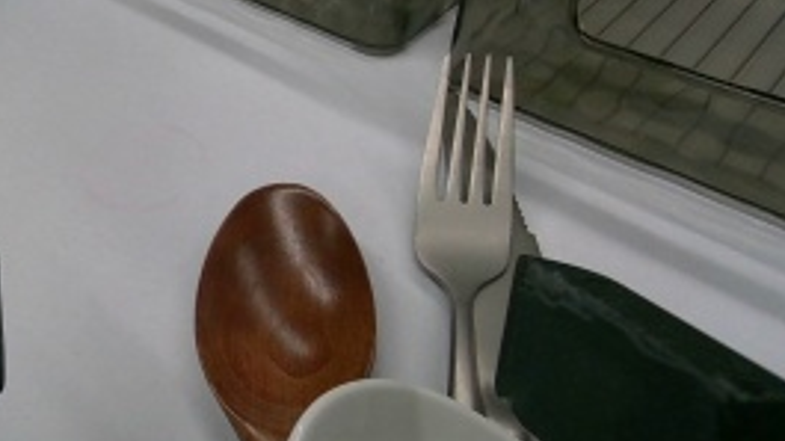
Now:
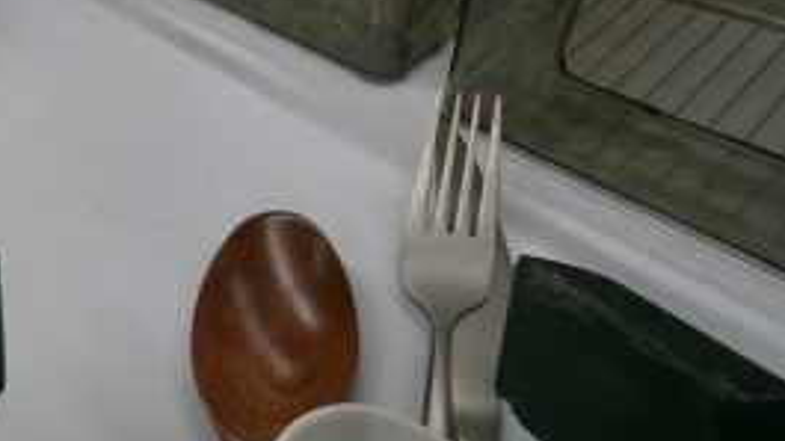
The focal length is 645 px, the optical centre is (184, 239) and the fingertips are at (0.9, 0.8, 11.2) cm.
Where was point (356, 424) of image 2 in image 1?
[382, 400]
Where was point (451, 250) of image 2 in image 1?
[466, 219]
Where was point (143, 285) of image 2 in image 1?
[141, 268]
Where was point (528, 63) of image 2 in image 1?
[537, 26]
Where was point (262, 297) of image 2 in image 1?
[269, 274]
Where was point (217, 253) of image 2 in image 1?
[219, 230]
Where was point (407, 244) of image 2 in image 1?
[418, 215]
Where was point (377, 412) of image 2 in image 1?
[403, 387]
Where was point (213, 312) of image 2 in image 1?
[217, 292]
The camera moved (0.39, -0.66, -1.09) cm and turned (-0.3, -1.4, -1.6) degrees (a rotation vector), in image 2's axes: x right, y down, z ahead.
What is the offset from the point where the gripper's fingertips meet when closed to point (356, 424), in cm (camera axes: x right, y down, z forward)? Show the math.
Same point in image 1: (382, 400)
Lens distortion: small
Without the rotation = (382, 400) rotated by (0.3, 1.4, 1.6) degrees = (395, 403)
Disparity in x = 395 − 356 = 39 px
Pixels from centre = 395 − 184 = 211 px
Depth = (focal length × move right − pixels from centre × move ahead) ÷ disparity = (645 × 0.39 − 211 × (-1.09)) ÷ 39 = (251.55 − (-229.99)) ÷ 39 = 481.54 ÷ 39 = 12.3 cm
Right of the camera = (x − centre x) × depth ÷ focal length = (356 − 184) × 12.3 ÷ 645 = 3.3 cm
Down from the camera = (y − centre y) × depth ÷ focal length = (424 − 239) × 12.3 ÷ 645 = 3.5 cm
Offset = (right, down, depth) − fingertips = (3.3, 3.5, 12.3) − (0.9, 0.8, 11.2) = (2.4, 2.7, 1.1) cm
Would the fingertips close on that exact spot? no
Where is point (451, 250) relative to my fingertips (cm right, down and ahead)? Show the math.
Same point in image 1: (466, 219)
Lens distortion: small
Without the rotation = (466, 219) rotated by (0.3, 1.4, 1.6) degrees = (486, 224)
Disparity in x = 486 − 451 = 35 px
Pixels from centre = 486 − 184 = 302 px
Depth = (focal length × move right − pixels from centre × move ahead) ÷ disparity = (645 × 0.39 − 302 × (-1.09)) ÷ 35 = (251.55 − (-329.18)) ÷ 35 = 580.73 ÷ 35 = 16.6 cm
Right of the camera = (x − centre x) × depth ÷ focal length = (451 − 184) × 16.6 ÷ 645 = 6.9 cm
Down from the camera = (y − centre y) × depth ÷ focal length = (250 − 239) × 16.6 ÷ 645 = 0.3 cm
Offset = (right, down, depth) − fingertips = (6.9, 0.3, 16.6) − (0.9, 0.8, 11.2) = (6.0, -0.5, 5.4) cm
Would the fingertips close on that exact spot? no
